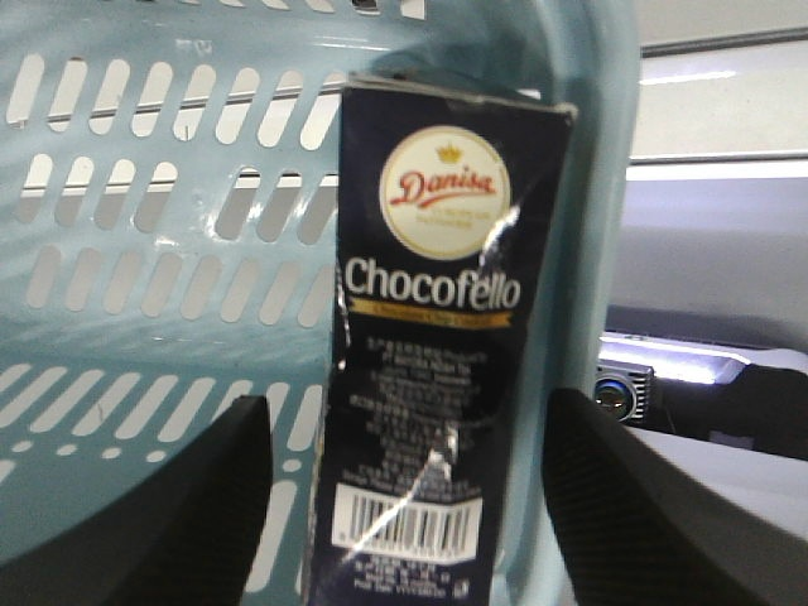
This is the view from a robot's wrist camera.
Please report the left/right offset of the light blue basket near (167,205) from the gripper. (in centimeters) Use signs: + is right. -10.2
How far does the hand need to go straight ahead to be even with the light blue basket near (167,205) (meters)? 0.166
